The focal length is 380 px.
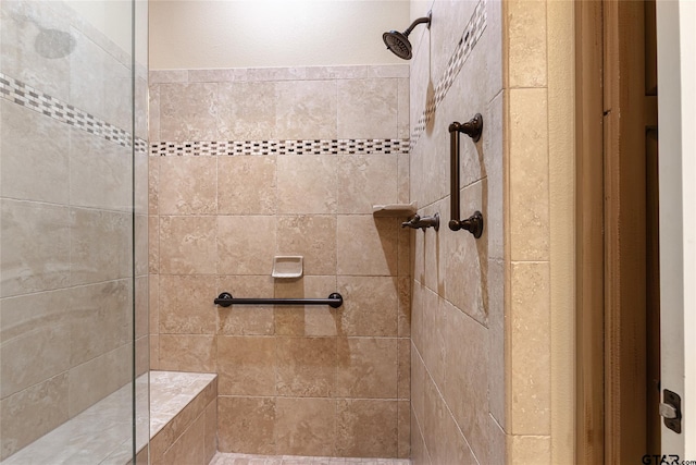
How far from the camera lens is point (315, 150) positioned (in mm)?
2006

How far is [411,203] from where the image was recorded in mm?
1931

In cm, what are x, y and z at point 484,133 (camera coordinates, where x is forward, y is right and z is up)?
(83, 30, 22)

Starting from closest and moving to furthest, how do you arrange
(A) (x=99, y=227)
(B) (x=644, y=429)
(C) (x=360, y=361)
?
(B) (x=644, y=429), (A) (x=99, y=227), (C) (x=360, y=361)

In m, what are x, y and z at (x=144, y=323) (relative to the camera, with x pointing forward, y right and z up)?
(1.11, -0.59, -0.26)

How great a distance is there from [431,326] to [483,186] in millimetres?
734

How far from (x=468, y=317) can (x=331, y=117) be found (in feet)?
4.56

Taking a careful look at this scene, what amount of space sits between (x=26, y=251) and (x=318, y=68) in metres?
1.56

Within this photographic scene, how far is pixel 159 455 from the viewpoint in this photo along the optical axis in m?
1.48

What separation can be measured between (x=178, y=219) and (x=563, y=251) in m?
1.87

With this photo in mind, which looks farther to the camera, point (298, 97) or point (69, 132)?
point (298, 97)

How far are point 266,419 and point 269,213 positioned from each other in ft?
3.55

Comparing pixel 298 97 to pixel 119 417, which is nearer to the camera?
pixel 119 417

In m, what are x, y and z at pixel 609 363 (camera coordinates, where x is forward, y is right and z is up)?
(0.64, 0.44, -0.22)

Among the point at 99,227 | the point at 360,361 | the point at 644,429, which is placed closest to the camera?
the point at 644,429

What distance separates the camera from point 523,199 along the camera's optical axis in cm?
71

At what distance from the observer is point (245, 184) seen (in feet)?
6.64

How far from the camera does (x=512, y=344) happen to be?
28.0 inches

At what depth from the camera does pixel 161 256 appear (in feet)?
6.75

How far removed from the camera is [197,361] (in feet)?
6.70

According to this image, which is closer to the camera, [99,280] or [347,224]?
[99,280]

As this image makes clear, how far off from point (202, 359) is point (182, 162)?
1.06 metres

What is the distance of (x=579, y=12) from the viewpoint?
688 mm
